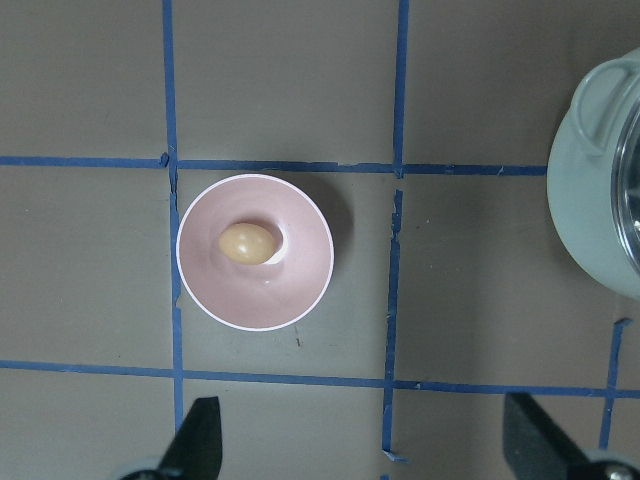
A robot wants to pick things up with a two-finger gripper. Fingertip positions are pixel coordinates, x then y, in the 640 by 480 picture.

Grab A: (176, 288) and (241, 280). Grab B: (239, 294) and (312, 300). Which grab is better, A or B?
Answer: A

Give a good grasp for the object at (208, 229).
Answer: [[269, 332], [281, 262]]

